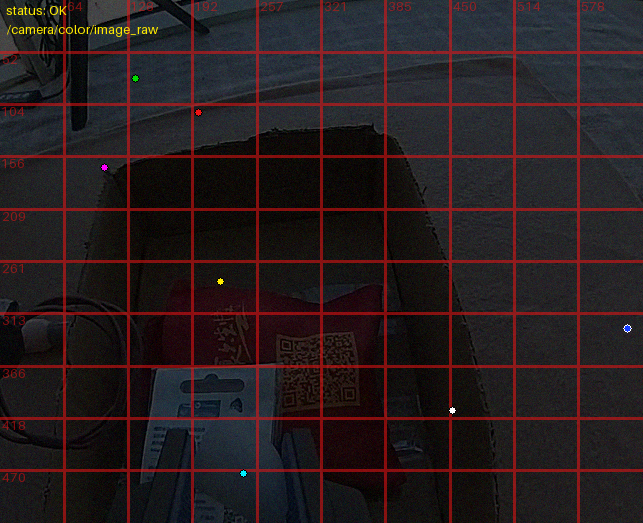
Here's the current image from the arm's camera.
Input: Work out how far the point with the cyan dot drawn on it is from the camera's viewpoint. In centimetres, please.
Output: 11.4 centimetres.
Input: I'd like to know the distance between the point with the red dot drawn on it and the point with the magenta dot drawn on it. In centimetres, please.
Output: 9.6 centimetres.
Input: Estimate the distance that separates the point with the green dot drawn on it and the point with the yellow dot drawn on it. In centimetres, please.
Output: 30.9 centimetres.
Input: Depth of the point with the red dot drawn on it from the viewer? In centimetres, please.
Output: 43.4 centimetres.
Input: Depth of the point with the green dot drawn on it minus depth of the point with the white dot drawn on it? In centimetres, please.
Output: 28.1 centimetres.
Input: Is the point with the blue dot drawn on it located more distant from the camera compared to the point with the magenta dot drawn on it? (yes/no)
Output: No.
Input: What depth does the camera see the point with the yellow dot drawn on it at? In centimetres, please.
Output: 30.8 centimetres.
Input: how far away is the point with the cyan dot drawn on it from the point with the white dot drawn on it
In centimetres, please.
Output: 12.8 centimetres.
